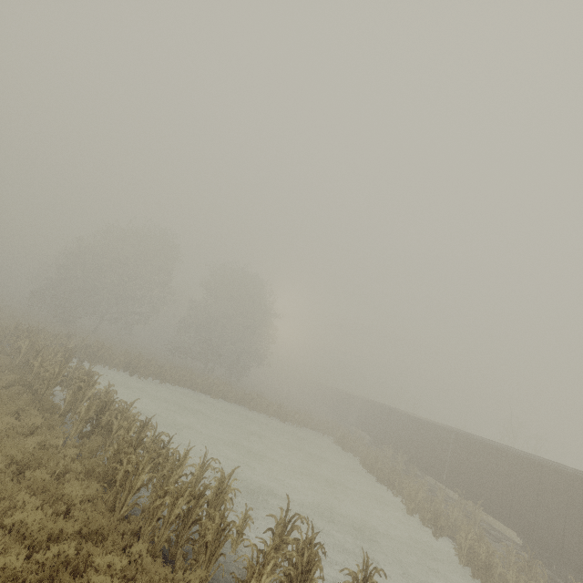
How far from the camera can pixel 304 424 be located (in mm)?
34594

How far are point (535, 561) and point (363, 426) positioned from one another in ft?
77.9

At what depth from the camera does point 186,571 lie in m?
6.70

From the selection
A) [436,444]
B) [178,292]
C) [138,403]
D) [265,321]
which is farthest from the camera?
[178,292]

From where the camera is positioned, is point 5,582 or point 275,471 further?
point 275,471

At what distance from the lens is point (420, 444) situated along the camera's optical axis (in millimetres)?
24000

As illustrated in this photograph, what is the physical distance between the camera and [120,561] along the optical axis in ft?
20.3

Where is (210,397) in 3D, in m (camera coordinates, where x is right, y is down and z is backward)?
(-8.33, 10.97, -30.12)

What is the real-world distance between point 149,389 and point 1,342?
10.4 meters

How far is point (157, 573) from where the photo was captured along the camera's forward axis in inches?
230

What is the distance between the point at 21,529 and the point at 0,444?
396 cm

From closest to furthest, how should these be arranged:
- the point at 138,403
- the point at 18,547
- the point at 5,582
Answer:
the point at 5,582 → the point at 18,547 → the point at 138,403

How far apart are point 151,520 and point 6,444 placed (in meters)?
4.93

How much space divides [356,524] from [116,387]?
714 inches

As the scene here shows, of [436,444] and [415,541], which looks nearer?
[415,541]

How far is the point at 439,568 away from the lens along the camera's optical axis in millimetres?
12539

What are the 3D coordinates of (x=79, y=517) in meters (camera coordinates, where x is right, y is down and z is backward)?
(-4.96, 5.30, -6.83)

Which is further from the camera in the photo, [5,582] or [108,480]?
[108,480]

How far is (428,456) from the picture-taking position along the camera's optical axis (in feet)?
73.8
